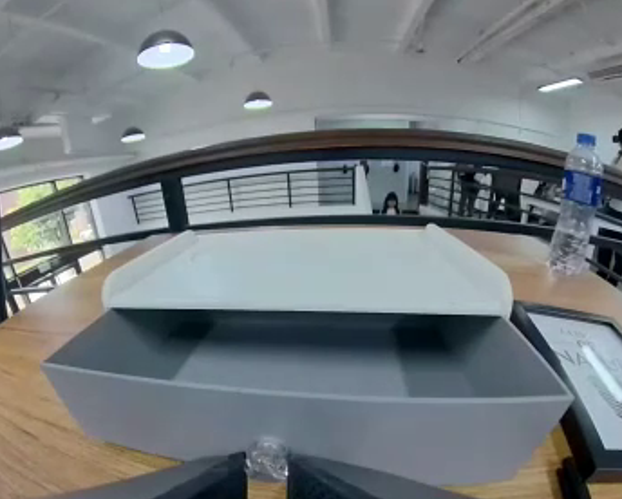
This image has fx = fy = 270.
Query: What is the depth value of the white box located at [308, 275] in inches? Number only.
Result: 6.8
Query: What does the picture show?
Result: A white box with an open, empty grey drawer sits on a wooden table by a railing, with a plastic bottle and a framed sign to the right.
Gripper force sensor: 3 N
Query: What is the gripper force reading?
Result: 3 N
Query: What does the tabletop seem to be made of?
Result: It seems to be made of wood.
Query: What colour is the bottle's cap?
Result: Blue
